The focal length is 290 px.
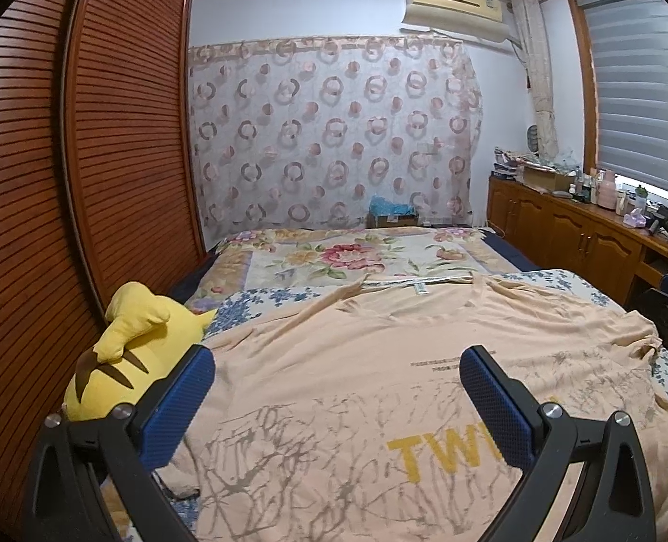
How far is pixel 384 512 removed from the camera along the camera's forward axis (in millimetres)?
153

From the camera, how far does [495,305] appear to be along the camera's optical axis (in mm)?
384

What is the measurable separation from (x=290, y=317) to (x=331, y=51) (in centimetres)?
207.3

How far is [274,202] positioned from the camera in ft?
6.962

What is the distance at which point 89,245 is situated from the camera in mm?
535

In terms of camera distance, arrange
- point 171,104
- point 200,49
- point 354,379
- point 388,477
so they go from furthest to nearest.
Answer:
point 200,49 → point 171,104 → point 354,379 → point 388,477

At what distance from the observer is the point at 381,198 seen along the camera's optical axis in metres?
2.151

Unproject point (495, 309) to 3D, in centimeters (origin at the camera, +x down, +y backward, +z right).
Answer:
(5.7, -37.6, 23.3)

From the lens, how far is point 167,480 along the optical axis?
16.4 cm

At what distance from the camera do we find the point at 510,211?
188.5cm

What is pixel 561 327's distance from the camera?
12.18 inches

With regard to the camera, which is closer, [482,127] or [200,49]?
[200,49]

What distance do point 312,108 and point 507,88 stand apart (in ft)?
5.407

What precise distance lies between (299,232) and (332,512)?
144.5 cm

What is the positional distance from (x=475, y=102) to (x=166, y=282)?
2.355 m

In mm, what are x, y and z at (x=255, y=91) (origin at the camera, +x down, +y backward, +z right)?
(-1274, -1757, -564)

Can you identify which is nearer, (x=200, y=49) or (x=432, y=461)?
(x=432, y=461)

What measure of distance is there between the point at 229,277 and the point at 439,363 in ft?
2.861

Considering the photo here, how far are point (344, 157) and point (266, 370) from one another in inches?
77.33

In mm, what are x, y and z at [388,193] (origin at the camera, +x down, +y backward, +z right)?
(-585, -2137, 411)

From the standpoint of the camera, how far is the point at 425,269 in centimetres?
113.2

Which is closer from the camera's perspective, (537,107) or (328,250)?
(328,250)

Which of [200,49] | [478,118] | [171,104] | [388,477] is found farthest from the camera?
[478,118]
